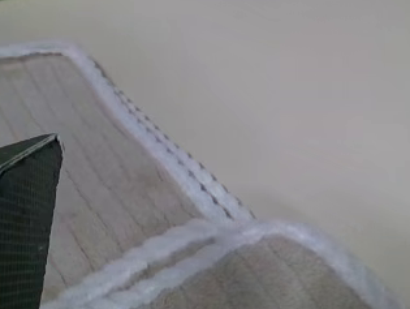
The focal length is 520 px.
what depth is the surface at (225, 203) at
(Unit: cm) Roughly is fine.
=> Looks like 24 centimetres.
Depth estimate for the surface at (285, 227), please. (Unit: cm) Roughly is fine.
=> Close to 23 centimetres.
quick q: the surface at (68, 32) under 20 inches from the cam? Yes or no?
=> Yes
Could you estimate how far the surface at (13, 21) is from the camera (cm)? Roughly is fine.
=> It's about 37 centimetres away.
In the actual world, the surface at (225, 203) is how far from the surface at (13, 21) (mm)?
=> The distance is about 237 millimetres.
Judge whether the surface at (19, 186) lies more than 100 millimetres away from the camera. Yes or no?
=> No
